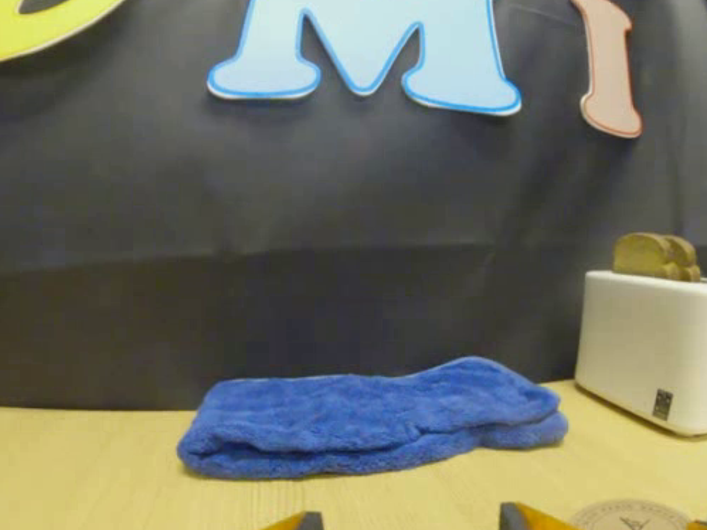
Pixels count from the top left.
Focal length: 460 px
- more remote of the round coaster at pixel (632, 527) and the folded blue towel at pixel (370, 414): the folded blue towel
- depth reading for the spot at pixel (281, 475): 326 millimetres
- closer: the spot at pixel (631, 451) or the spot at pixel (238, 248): the spot at pixel (631, 451)
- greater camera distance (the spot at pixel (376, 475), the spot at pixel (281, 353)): the spot at pixel (281, 353)
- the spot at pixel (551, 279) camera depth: 563 millimetres
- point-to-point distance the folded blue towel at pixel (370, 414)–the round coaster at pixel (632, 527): 257 millimetres
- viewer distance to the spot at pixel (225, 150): 482 millimetres
